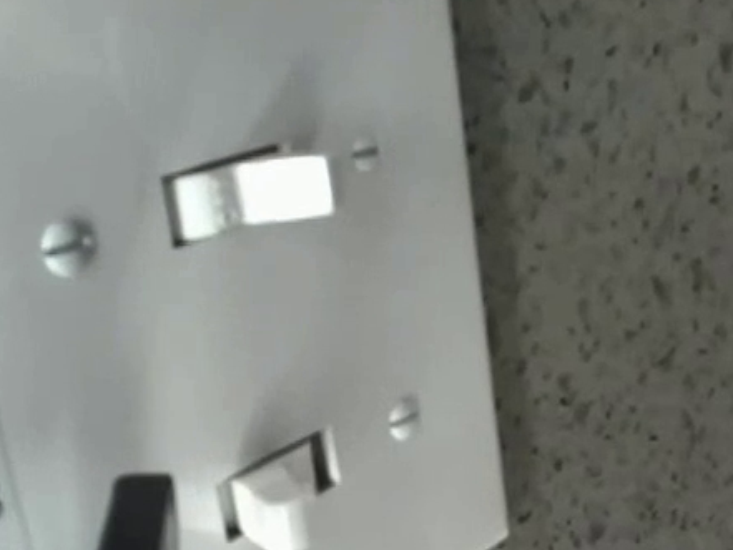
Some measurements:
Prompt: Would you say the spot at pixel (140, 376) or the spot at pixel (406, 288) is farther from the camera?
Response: The spot at pixel (406, 288) is further away.

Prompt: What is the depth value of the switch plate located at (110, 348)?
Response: It's about 16.0 centimeters away.

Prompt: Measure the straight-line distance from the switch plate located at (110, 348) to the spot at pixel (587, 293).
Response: Best guess: 12.6 centimeters.

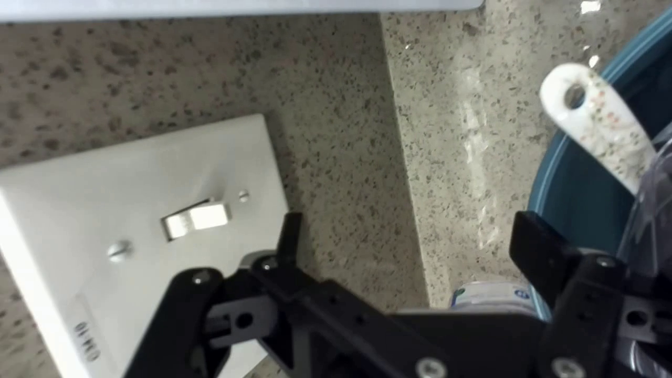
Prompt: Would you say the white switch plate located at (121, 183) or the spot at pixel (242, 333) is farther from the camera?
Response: The white switch plate located at (121, 183) is further away.

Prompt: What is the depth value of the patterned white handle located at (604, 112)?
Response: It's about 14.7 centimeters away.

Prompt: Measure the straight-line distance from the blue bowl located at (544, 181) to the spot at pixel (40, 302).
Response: Best guess: 19.4 centimeters.

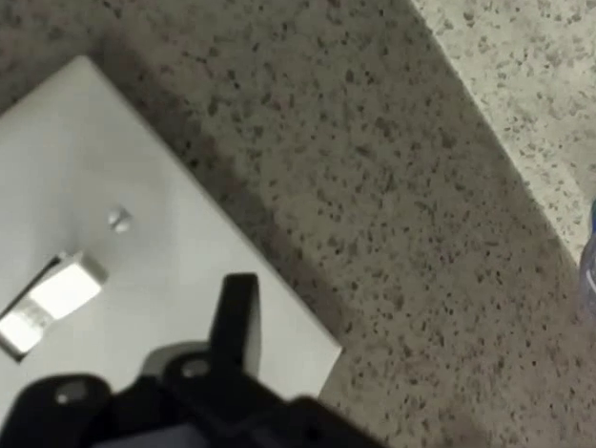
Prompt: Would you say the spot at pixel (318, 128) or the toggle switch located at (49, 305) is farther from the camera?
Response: The spot at pixel (318, 128) is further away.

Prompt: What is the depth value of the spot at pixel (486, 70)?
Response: It's about 30.5 centimeters away.

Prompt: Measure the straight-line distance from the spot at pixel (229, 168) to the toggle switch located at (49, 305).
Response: Best guess: 7.2 centimeters.

